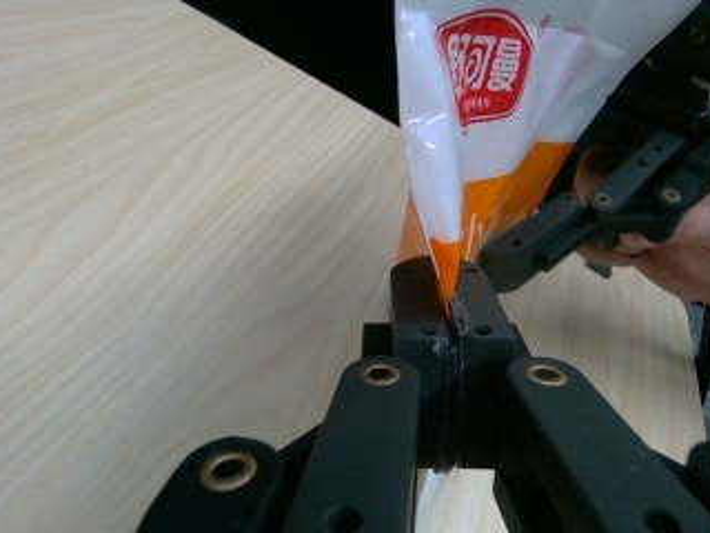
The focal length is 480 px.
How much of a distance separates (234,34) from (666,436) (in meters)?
0.43

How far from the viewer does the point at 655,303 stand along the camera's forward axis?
35.7 cm

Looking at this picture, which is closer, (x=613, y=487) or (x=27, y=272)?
(x=613, y=487)

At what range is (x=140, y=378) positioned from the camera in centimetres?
19.9

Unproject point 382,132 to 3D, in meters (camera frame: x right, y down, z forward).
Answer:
(0.023, -0.107, 0.385)

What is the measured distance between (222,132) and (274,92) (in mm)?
71

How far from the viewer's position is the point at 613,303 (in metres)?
0.34

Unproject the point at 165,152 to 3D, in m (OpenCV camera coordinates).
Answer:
(-0.110, -0.066, 0.288)

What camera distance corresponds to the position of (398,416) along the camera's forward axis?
0.206ft

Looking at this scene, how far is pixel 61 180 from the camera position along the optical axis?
0.25 m

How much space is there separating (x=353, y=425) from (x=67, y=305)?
0.623ft

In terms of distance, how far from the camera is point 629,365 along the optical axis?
0.30m

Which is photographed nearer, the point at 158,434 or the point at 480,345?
the point at 480,345

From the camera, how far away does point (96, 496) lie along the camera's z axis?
0.551ft

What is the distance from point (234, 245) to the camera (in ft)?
0.85

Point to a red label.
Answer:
[487,63]

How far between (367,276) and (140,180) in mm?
133
